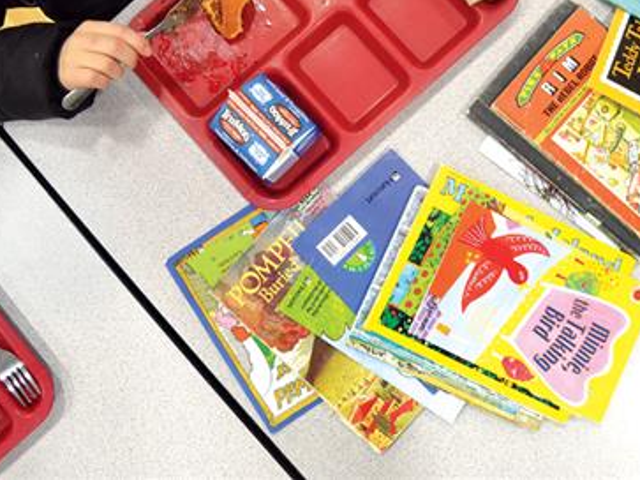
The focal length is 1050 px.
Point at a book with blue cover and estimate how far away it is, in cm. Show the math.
Pixel: (358, 228)
Edges: (327, 283), (401, 157)
Span in pixels = √((401 - 327)² + (283 - 157)²) = 146 px
Physical span ≈ 13.9 cm
Depth = focal length × physical span / span in pixels = 1050 × 13.9 / 146 = 100.0 cm
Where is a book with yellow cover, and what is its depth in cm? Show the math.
Pixel: (512, 300)
Edges: (406, 244), (625, 360)
Span in pixels = √((625 - 406)² + (360 - 244)²) = 248 px
Physical span ≈ 23.1 cm
Depth = focal length × physical span / span in pixels = 1050 × 23.1 / 248 = 97.8 cm
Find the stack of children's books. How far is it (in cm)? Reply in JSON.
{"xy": [416, 304], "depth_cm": 98.7}
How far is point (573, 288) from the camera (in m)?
0.985
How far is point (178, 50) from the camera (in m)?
1.040
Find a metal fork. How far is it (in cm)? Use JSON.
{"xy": [154, 30], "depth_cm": 102.1}
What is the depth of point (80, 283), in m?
1.023
